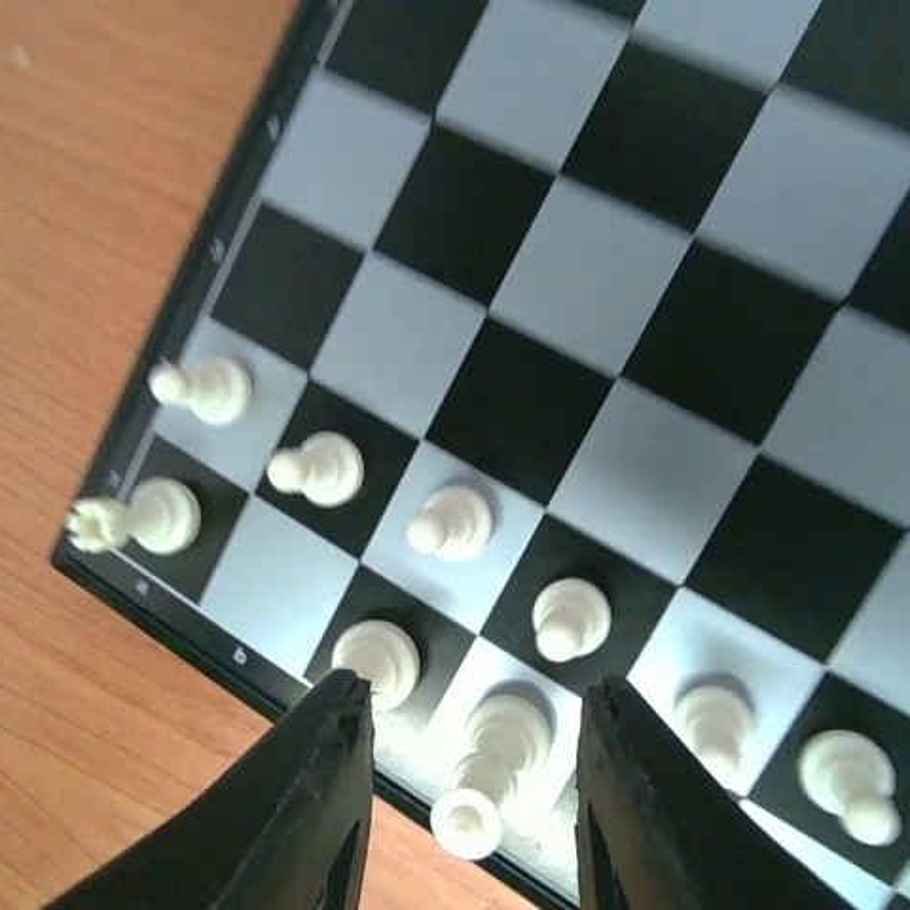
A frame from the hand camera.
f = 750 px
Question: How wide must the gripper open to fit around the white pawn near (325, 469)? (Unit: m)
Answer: Approximately 0.015m

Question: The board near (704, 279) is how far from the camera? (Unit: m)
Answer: Approximately 0.150m

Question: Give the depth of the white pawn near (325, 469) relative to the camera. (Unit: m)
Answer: Approximately 0.160m

